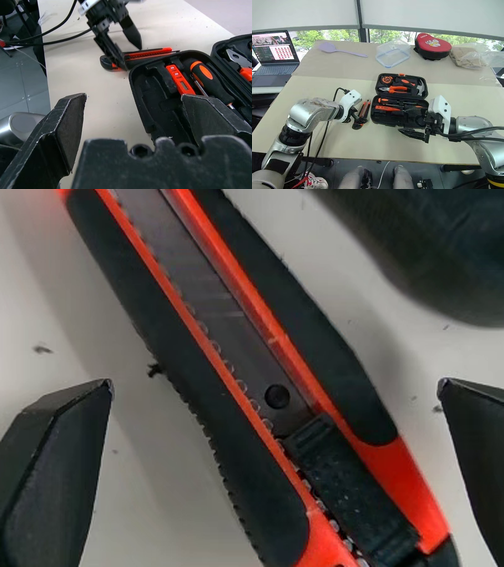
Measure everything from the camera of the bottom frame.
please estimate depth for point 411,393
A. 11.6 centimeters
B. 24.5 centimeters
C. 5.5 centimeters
A
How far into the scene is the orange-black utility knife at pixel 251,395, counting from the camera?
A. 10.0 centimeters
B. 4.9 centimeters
A
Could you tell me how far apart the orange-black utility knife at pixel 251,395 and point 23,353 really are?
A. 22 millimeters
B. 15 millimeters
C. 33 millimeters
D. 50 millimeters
D
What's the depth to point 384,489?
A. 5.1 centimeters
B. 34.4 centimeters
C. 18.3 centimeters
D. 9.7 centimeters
D
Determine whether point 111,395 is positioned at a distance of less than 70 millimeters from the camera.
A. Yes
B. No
B
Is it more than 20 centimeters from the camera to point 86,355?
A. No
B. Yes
A
